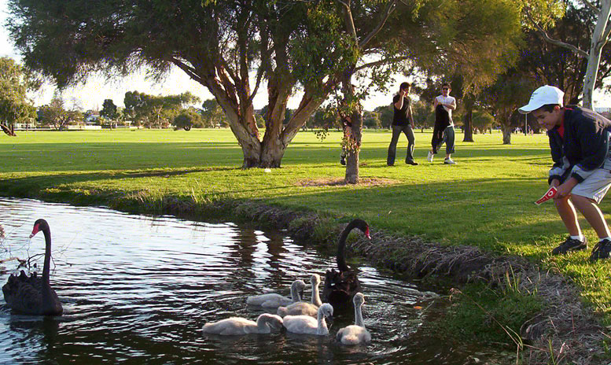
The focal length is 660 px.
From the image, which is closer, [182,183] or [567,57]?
[182,183]

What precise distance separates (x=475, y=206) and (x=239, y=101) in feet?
43.7

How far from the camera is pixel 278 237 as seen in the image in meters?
13.5

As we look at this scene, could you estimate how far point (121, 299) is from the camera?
8641mm

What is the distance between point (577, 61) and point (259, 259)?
4169 centimetres

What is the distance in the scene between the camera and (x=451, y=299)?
8727 millimetres

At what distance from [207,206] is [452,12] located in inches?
446

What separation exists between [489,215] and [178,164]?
20011 mm

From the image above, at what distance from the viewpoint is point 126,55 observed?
2308 centimetres

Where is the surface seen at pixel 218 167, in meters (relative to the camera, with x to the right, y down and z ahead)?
(-3.60, -0.60, 27.16)

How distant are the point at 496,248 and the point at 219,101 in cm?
1680

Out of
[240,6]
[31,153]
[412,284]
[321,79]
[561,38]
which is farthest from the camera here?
[561,38]

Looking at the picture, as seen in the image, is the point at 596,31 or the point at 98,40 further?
the point at 98,40

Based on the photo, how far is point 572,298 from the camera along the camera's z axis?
7395 millimetres

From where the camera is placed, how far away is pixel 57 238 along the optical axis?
1283 cm

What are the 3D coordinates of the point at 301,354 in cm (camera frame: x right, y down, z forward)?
(-4, 181, 691)

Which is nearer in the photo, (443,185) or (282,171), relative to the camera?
(443,185)

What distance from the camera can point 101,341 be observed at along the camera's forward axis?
709 cm

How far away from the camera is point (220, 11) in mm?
22016

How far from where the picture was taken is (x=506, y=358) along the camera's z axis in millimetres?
6695

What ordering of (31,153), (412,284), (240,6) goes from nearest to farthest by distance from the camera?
(412,284) → (240,6) → (31,153)

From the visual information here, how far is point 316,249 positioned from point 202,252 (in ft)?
6.93

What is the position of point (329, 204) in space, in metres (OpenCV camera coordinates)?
(0.55, 0.52, 15.30)
